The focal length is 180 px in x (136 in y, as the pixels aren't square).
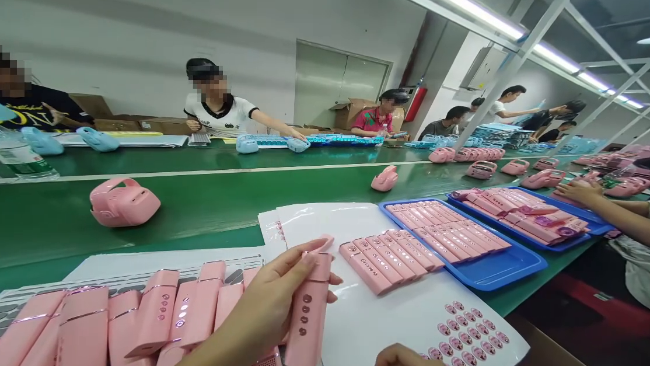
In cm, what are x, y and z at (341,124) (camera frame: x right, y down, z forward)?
(29.9, -136.2, 337.7)

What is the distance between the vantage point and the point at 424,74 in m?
3.148

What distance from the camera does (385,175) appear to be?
659 mm

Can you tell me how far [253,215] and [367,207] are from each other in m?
0.318

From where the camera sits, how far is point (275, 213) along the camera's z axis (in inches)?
18.21

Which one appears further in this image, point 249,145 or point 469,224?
point 249,145

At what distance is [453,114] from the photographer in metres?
2.143

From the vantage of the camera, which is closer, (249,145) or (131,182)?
(131,182)

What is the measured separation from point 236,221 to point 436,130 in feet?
9.632

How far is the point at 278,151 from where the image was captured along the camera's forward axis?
46.64 inches

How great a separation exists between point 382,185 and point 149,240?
0.673 metres

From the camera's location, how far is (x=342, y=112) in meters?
3.402

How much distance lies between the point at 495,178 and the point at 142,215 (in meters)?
1.892

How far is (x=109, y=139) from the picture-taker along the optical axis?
0.815m

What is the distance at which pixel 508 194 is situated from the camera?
62.4cm

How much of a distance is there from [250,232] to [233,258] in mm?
90

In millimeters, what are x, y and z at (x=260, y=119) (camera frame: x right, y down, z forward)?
(-421, -543, 1241)

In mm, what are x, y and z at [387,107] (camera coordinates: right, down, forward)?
(574, -901, 1740)

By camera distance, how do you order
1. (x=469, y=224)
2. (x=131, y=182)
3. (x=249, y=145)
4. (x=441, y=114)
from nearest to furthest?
(x=131, y=182), (x=469, y=224), (x=249, y=145), (x=441, y=114)

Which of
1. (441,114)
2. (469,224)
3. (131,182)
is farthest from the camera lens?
(441,114)

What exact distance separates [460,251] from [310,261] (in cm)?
40.2

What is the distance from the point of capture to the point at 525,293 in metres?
0.341
